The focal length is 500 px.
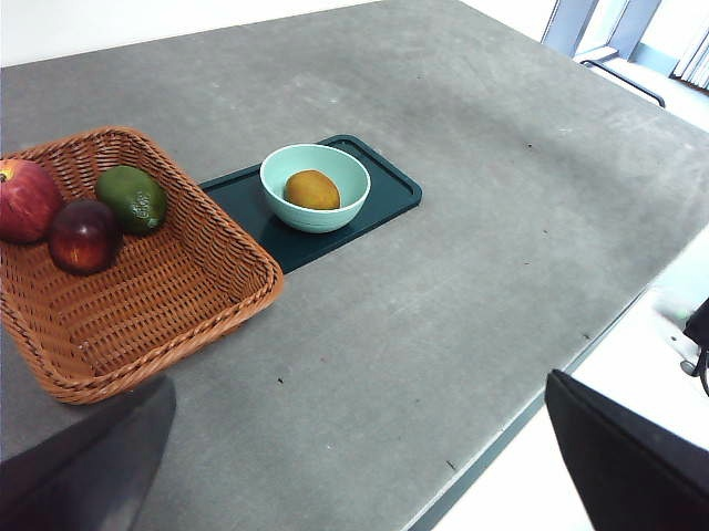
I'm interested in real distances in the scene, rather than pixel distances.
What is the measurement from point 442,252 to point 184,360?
0.990ft

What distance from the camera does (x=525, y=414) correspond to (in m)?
0.46

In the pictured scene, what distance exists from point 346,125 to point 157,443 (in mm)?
665

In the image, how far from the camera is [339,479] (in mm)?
387

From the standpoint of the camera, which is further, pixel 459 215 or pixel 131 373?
pixel 459 215

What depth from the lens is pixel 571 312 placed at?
54.8 centimetres

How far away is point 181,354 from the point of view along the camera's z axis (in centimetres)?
37.6

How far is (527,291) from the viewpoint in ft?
1.83

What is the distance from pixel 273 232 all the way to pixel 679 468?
1.666ft

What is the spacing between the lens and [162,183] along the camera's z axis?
0.51 metres

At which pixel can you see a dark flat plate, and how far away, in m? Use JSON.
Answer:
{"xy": [382, 188], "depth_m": 0.640}

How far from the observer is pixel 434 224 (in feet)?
2.01

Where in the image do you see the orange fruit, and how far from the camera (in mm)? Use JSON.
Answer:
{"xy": [312, 188], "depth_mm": 545}

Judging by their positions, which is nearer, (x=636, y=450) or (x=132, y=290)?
(x=636, y=450)

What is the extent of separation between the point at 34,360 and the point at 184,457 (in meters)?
0.13

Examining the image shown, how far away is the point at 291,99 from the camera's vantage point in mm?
755

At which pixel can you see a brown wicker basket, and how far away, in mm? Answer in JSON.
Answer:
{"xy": [123, 278], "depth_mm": 471}

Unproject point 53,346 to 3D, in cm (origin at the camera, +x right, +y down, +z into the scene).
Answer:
(-23.6, 6.2, 38.6)

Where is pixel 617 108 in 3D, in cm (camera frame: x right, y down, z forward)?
(45.9, -28.4, 91.2)

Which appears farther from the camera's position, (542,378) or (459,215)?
(459,215)
